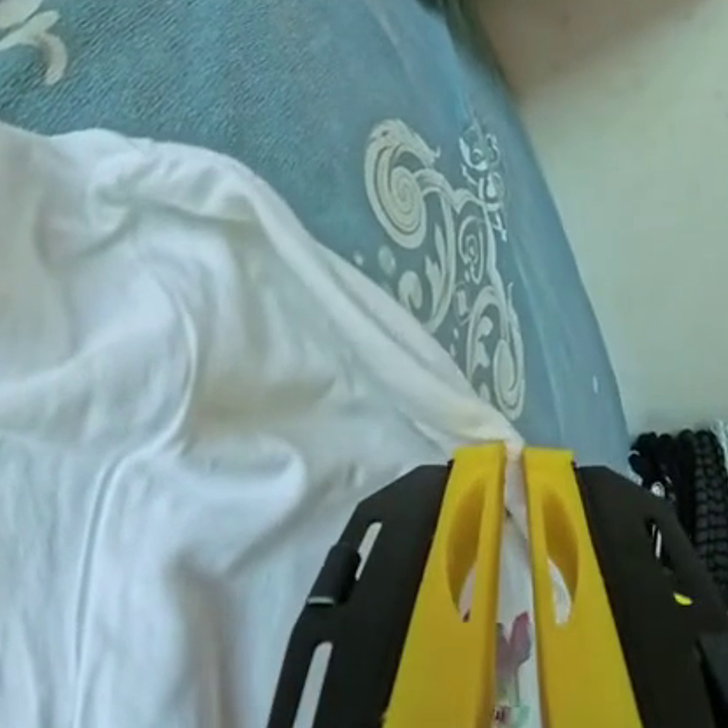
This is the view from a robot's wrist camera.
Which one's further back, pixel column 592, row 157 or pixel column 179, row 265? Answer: Pixel column 592, row 157
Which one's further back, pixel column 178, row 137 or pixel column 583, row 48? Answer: Pixel column 583, row 48
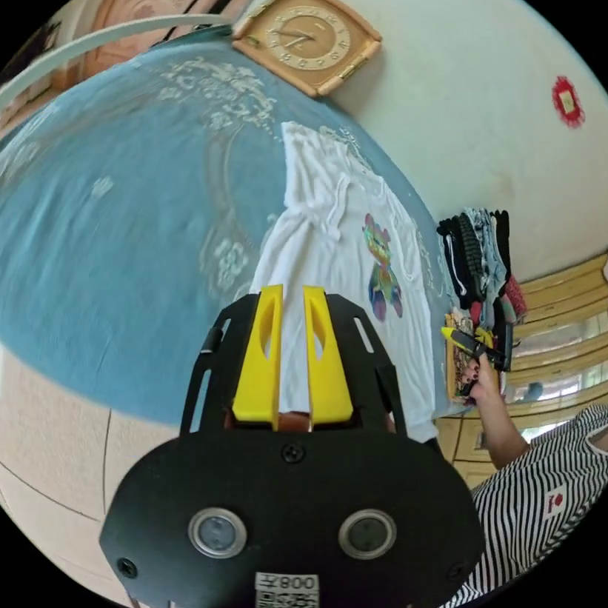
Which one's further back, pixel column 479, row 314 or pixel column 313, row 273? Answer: Pixel column 479, row 314
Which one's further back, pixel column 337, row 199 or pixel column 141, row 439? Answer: Pixel column 337, row 199
